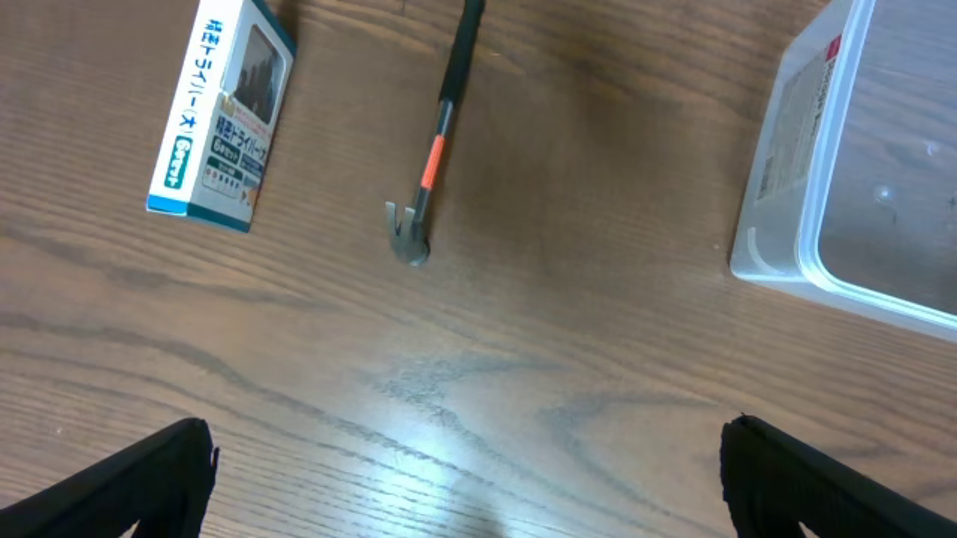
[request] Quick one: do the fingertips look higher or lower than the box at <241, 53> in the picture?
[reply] lower
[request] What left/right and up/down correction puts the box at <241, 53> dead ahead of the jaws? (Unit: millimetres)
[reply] 131 to the left, 63 up
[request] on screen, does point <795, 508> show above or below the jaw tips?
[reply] below
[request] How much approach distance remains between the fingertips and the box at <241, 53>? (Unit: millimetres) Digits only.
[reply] 217
